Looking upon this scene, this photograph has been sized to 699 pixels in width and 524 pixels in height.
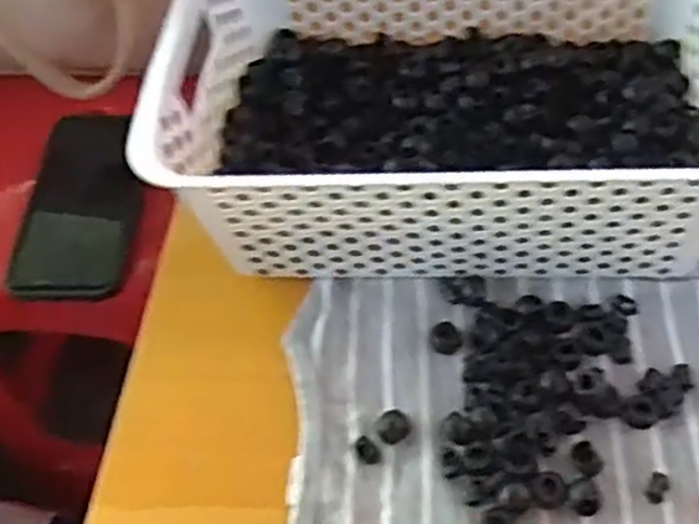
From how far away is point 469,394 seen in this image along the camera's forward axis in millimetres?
433

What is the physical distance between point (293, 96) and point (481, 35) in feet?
0.44

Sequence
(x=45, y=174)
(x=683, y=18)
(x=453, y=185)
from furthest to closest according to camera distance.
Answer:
1. (x=45, y=174)
2. (x=683, y=18)
3. (x=453, y=185)

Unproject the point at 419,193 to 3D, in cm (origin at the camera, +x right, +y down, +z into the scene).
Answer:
(3.3, -3.3, 39.2)

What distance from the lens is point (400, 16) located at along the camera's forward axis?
0.54 m

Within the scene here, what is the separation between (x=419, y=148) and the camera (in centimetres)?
46.5

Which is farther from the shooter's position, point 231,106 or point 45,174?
point 45,174

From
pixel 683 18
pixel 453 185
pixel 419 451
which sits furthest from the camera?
pixel 683 18

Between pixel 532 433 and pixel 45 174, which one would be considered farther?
pixel 45 174

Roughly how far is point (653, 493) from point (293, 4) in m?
0.37

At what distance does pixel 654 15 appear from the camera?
1.670 ft

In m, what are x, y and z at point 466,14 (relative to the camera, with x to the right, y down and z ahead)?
(0.077, -0.163, 0.534)

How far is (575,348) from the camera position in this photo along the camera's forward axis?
0.43m

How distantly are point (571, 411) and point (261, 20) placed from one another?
31.5 centimetres

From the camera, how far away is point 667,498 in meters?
0.39

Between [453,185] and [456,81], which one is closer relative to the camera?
[453,185]

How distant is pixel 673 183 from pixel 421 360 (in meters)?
0.17

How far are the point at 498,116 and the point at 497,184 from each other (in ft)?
0.42

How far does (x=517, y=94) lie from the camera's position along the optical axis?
0.50 meters

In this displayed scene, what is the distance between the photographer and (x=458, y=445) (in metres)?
0.41

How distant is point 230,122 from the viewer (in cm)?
50.6

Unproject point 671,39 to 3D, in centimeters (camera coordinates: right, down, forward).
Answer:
(20.6, -14.3, 50.5)

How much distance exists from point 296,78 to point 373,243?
0.15 meters
